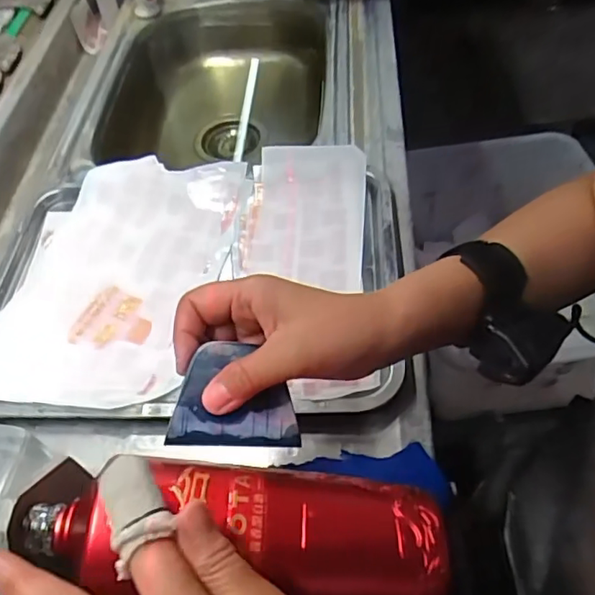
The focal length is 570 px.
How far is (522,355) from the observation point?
0.344m

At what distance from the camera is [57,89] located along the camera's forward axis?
832 millimetres

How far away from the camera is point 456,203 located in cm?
137.7

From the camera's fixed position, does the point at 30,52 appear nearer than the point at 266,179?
No

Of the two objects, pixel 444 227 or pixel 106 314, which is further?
pixel 444 227

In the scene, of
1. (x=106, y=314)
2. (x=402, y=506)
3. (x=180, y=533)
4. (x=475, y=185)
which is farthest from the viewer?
(x=475, y=185)

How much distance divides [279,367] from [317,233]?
28.0cm

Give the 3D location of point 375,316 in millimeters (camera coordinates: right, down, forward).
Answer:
(45, 11, 328)

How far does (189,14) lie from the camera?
0.930 meters

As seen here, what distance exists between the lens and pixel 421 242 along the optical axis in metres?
1.445

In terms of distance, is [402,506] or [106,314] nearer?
[402,506]

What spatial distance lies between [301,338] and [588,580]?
0.186 meters

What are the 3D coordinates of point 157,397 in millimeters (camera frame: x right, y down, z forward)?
(-115, 82, 453)

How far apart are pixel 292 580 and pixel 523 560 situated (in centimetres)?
16.9

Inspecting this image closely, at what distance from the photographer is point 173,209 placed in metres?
0.599

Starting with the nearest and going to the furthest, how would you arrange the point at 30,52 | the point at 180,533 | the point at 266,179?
the point at 180,533 < the point at 266,179 < the point at 30,52

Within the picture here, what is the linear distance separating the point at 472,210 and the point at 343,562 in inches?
48.51

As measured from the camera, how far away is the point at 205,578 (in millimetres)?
235

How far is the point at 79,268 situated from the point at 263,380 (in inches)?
13.27

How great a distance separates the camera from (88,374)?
0.471 meters

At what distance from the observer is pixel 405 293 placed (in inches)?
13.75

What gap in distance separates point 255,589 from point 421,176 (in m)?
1.207

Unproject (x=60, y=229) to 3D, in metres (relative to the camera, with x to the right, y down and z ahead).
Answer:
(-0.254, -0.072, 0.601)
